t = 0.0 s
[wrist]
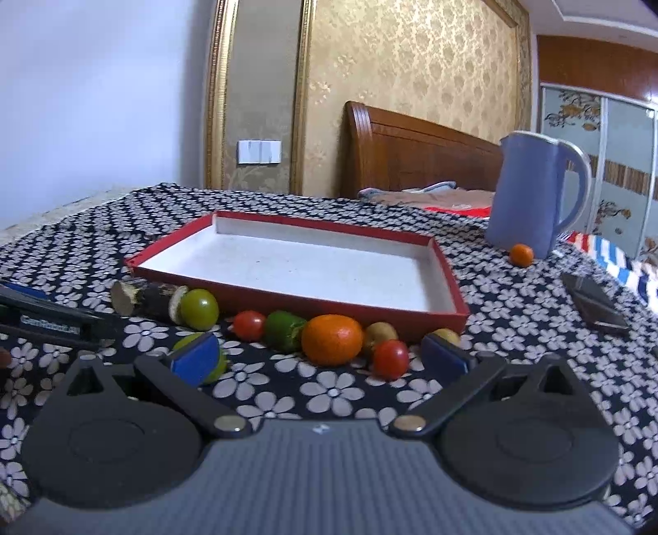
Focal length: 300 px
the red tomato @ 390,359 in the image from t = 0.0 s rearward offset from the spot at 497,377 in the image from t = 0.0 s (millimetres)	124
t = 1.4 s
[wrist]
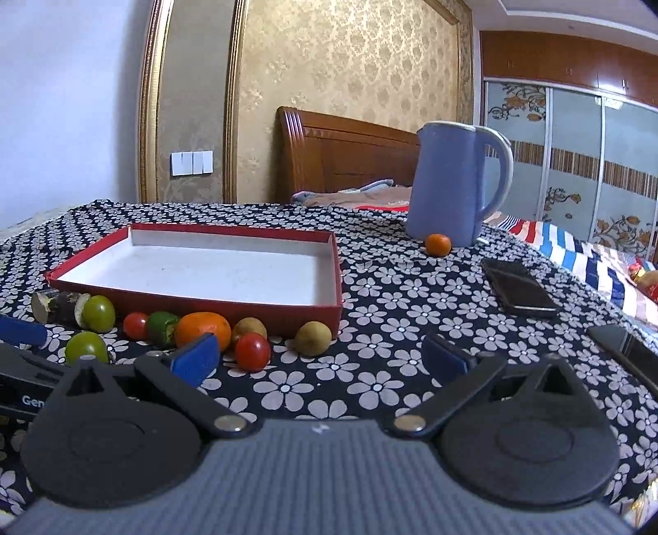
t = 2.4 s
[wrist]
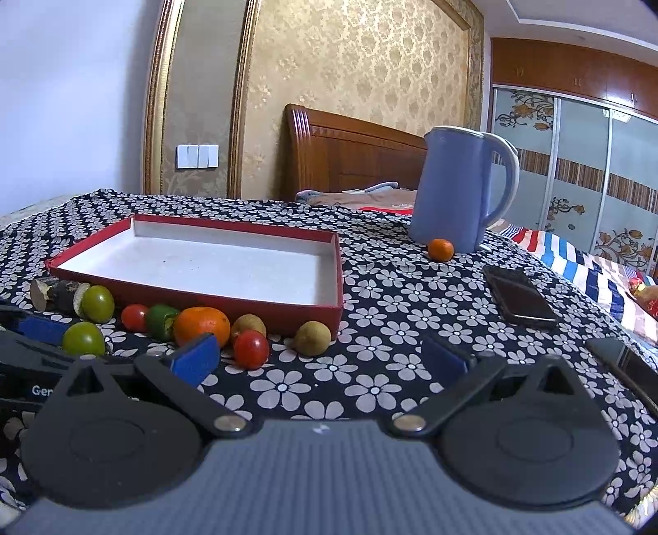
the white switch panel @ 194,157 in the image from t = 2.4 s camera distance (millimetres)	1087
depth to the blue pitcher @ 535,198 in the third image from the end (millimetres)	454
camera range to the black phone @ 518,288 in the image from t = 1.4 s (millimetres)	344
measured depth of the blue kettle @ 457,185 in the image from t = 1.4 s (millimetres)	510
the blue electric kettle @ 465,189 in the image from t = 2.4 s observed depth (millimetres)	505
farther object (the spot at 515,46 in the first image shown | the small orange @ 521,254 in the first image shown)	spot at 515,46 in the first image shown
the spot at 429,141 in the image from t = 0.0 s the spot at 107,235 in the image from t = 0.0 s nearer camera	spot at 107,235 in the image from t = 0.0 s
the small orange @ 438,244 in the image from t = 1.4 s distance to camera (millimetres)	470
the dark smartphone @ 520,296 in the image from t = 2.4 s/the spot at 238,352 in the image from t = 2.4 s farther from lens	dark smartphone @ 520,296 in the image from t = 2.4 s
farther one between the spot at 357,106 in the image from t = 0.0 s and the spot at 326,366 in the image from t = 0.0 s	spot at 357,106 in the image from t = 0.0 s
